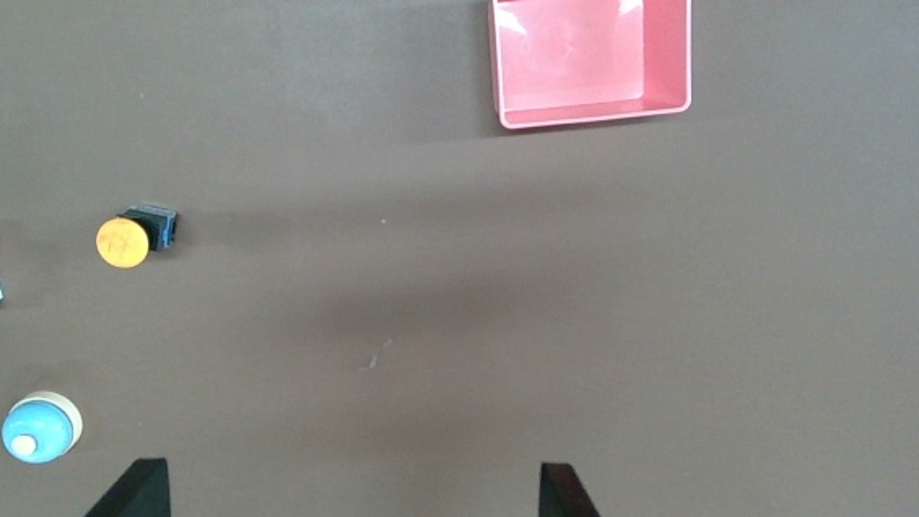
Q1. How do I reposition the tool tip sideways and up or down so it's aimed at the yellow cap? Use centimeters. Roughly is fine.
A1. 20 to the left and 3 up

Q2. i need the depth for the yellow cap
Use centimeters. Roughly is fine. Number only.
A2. 48

